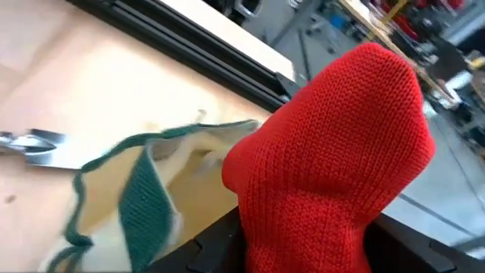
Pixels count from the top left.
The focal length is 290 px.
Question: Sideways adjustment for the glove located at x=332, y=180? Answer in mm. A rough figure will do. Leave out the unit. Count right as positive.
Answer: 5

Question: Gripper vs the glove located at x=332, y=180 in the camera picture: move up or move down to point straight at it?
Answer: up

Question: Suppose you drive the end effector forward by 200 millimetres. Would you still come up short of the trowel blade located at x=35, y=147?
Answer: No

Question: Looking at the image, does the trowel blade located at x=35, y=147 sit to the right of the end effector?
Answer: No

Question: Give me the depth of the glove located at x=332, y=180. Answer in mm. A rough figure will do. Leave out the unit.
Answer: 75

